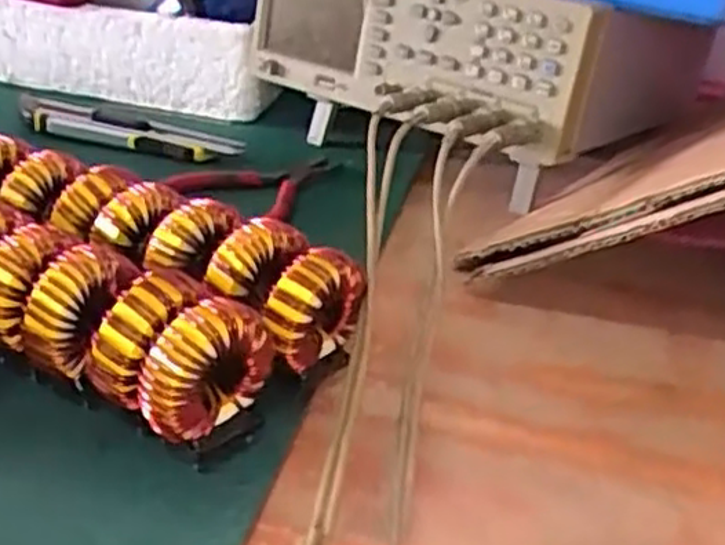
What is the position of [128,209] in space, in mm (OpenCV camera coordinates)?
(-99, -27, 370)

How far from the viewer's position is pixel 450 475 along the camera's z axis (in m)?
0.34

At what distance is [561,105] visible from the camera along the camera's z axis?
0.45 metres

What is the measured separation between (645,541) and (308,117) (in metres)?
0.36

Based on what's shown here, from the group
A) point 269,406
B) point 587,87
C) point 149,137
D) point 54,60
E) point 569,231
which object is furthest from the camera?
point 54,60

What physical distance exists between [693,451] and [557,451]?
56mm

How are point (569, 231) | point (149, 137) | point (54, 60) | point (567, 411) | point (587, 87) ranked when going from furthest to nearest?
1. point (54, 60)
2. point (149, 137)
3. point (587, 87)
4. point (569, 231)
5. point (567, 411)

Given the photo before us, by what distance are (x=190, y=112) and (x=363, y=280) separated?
0.28 m

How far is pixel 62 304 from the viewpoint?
1.043ft

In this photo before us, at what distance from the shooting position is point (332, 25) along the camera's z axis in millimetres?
506

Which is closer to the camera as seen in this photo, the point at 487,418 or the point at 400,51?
the point at 487,418

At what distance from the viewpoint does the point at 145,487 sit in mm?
301

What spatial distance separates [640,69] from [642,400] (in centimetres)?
22.7

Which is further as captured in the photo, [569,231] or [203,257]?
[569,231]

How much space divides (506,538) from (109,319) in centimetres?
15.3

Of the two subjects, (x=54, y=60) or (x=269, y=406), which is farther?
(x=54, y=60)

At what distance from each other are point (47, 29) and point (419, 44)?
0.27 meters

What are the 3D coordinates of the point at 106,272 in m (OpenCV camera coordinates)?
(-0.096, 0.000, 0.328)

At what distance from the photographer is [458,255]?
45.8 cm

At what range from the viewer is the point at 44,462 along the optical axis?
12.27 inches

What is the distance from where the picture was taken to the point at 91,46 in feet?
1.96

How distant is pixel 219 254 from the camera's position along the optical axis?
0.35 metres

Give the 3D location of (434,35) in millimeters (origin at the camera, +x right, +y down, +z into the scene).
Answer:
(38, -124, 463)
